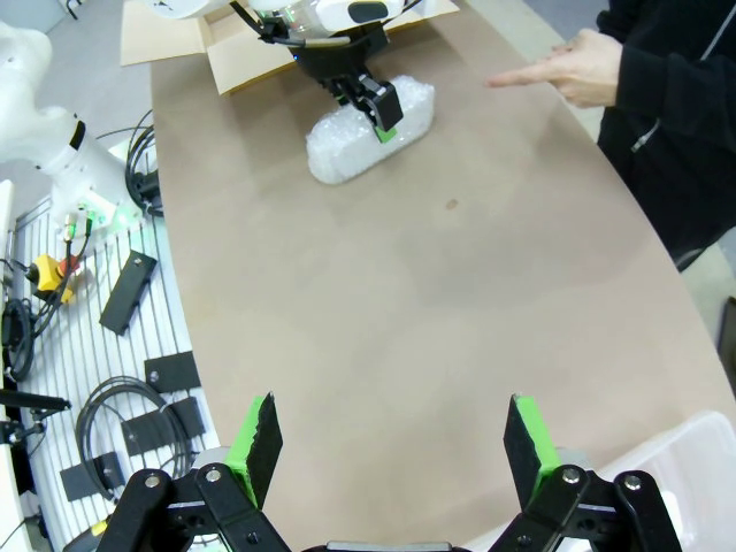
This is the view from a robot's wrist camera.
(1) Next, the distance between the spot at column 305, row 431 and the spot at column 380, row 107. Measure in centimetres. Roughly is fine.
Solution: I get 34 cm.
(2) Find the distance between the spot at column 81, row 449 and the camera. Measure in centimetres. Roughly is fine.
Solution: Around 55 cm.
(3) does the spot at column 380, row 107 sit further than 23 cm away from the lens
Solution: Yes
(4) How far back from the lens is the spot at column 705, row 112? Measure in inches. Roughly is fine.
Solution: Maybe 12 in.
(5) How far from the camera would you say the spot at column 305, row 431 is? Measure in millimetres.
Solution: Depth: 424 mm.
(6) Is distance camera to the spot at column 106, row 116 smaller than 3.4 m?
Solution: Yes
